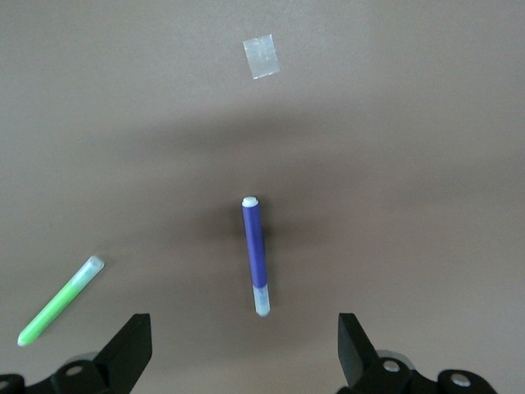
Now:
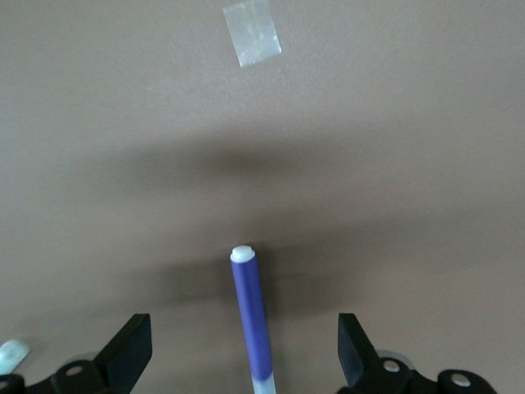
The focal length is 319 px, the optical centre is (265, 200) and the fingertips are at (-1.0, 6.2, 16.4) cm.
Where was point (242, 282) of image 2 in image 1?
[249, 220]
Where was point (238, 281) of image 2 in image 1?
[246, 219]
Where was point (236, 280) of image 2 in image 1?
[245, 218]
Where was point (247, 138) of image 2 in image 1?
[254, 124]
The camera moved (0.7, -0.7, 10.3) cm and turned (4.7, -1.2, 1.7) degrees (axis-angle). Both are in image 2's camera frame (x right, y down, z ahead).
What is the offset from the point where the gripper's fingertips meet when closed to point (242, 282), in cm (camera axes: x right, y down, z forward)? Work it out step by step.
Match in image 1: (249, 220)
Lens distortion: small
With the camera's turn undone = (249, 220) rotated by (-4.7, 1.2, -1.7) degrees = (257, 247)
Disparity in y = 247 - 282 = -35 px
Pixels from centre = 247 - 200 = 47 px
Depth = (focal length × move down - pixels from centre × move ahead) / disparity = (319 × (-0.7) - 47 × 10.3) / (-35) = (-223.3 - 484.1) / (-35) = -707.4 / (-35) = 20.2 cm
Right of the camera = (x - centre x) × depth / focal length = (242 - 265) × 20.2 / 319 = -1.5 cm
Down from the camera = (y - centre y) × depth / focal length = (282 - 200) × 20.2 / 319 = 5.2 cm
Offset = (right, down, depth) - fingertips = (-1.5, 5.2, 20.2) - (-1.0, 6.2, 16.4) = (-0.5, -1.0, 3.8) cm
Between the fingers? no
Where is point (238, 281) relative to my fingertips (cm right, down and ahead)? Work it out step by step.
Match in image 1: (246, 219)
Lens distortion: small
With the camera's turn undone = (246, 219) rotated by (-4.7, 1.2, -1.7) degrees = (254, 246)
Disparity in y = 246 - 281 = -35 px
Pixels from centre = 246 - 200 = 46 px
Depth = (focal length × move down - pixels from centre × move ahead) / disparity = (319 × (-0.7) - 46 × 10.3) / (-35) = (-223.3 - 473.8) / (-35) = -697.1 / (-35) = 19.9 cm
Right of the camera = (x - centre x) × depth / focal length = (238 - 265) × 19.9 / 319 = -1.7 cm
Down from the camera = (y - centre y) × depth / focal length = (281 - 200) × 19.9 / 319 = 5.1 cm
Offset = (right, down, depth) - fingertips = (-1.7, 5.1, 19.9) - (-1.0, 6.2, 16.4) = (-0.7, -1.1, 3.5) cm
Between the fingers? no
